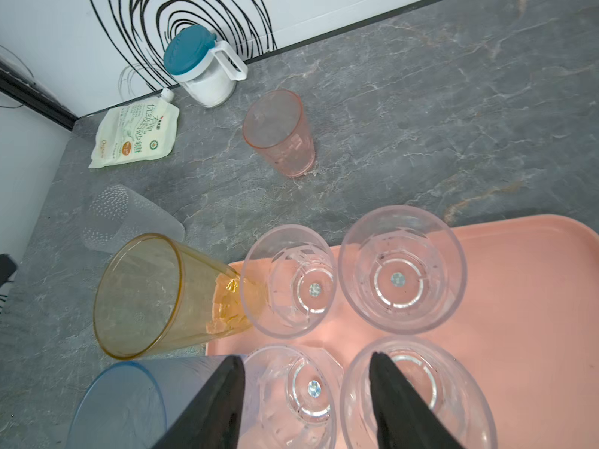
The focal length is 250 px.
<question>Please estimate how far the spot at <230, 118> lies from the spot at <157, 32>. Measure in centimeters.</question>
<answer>22.5 cm</answer>
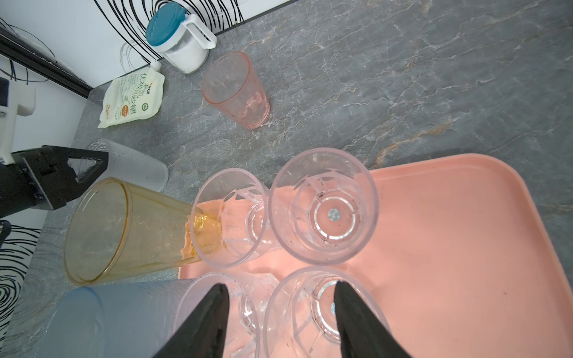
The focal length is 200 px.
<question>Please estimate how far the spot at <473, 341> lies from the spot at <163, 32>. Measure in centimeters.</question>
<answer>54.4 cm</answer>
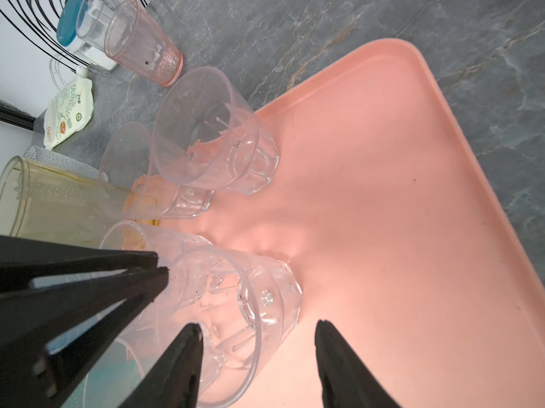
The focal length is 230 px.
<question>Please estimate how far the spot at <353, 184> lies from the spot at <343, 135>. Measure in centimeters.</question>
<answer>4.2 cm</answer>
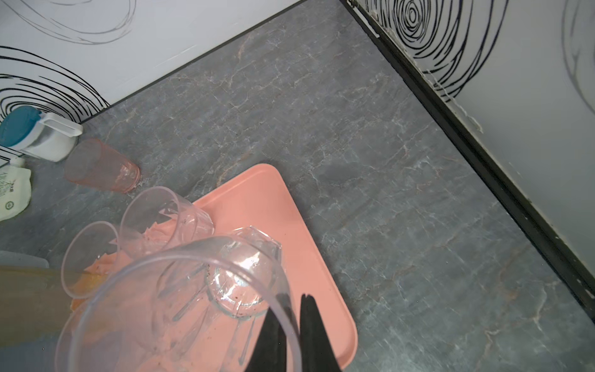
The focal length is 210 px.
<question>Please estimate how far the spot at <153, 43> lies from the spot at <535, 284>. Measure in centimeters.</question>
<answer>72.1 cm</answer>
